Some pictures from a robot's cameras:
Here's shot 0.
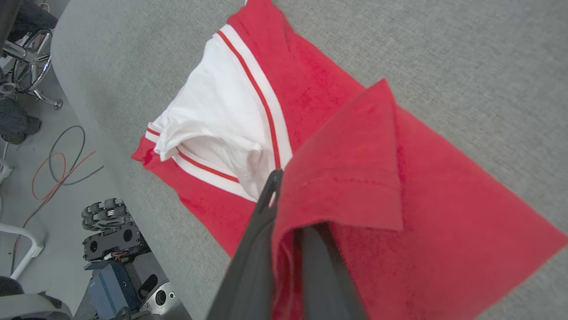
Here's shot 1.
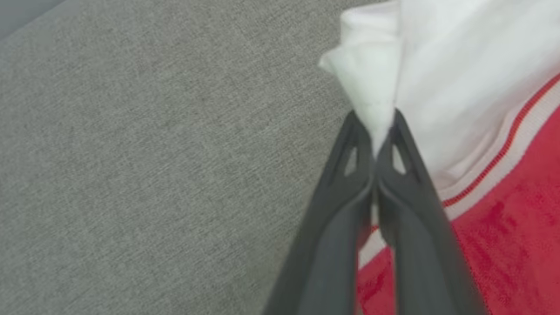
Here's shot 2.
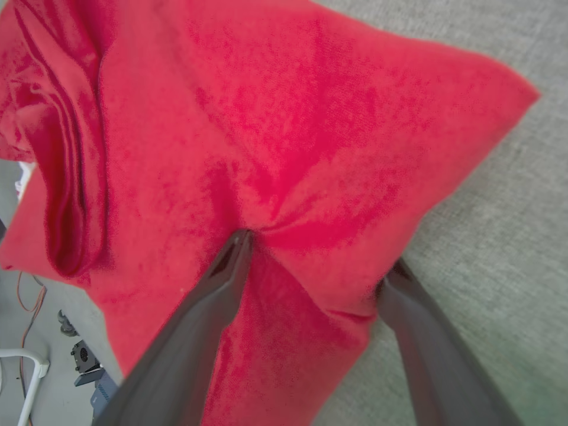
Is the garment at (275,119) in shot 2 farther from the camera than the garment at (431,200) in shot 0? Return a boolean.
false
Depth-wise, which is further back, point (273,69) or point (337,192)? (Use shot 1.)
point (273,69)
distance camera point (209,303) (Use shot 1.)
approximately 7.4 inches
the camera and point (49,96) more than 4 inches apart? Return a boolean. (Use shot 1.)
true
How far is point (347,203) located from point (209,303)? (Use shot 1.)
approximately 5.0 inches
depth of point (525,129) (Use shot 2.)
approximately 2.7 inches
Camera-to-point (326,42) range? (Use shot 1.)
approximately 7.6 inches
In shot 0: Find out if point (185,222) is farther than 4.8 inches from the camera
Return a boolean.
true
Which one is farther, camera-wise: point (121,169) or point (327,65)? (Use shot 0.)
point (121,169)
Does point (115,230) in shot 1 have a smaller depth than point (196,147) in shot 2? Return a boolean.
false
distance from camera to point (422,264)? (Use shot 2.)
approximately 3.2 inches
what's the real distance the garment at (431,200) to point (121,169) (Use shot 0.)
approximately 12.4 inches
